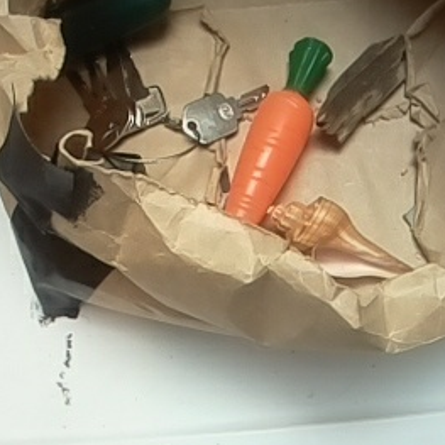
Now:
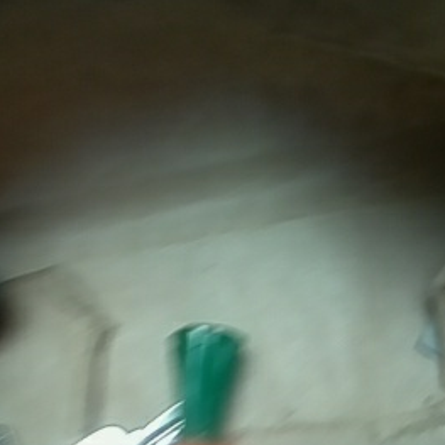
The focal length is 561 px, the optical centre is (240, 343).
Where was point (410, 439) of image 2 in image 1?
[383, 118]
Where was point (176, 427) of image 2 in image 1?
[260, 99]
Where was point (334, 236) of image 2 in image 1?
[356, 10]
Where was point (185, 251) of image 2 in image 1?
[273, 8]
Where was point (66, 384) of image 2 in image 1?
[202, 72]
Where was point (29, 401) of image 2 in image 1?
[180, 79]
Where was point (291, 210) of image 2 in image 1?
out of view
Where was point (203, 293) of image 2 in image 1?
[281, 32]
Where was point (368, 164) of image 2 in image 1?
out of view
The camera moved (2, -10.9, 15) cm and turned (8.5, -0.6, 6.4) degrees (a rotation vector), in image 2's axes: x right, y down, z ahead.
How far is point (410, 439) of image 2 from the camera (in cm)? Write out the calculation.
Match in image 1: (383, 118)
Lens distortion: small
Without the rotation = (383, 118) rotated by (-8.5, 0.6, -6.4) degrees = (362, 195)
Parallax in y = 195 - 439 = -244 px
Pixels from centre = 195 - 343 = -148 px
Depth = (focal length × move down - pixels from centre × move ahead) / parallax = (561 × (-10.9) - (-148) × 15) / (-244) = (-6114.9 - (-2220)) / (-244) = -3894.9 / (-244) = 16.0 cm
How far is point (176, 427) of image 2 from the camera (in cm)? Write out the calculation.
Match in image 1: (260, 99)
Lens distortion: small
Without the rotation = (260, 99) rotated by (-8.5, 0.6, -6.4) degrees = (243, 191)
Parallax in y = 191 - 427 = -236 px
Pixels from centre = 191 - 343 = -152 px
Depth = (focal length × move down - pixels from centre × move ahead) / parallax = (561 × (-10.9) - (-152) × 15) / (-236) = (-6114.9 - (-2280)) / (-236) = -3834.9 / (-236) = 16.2 cm
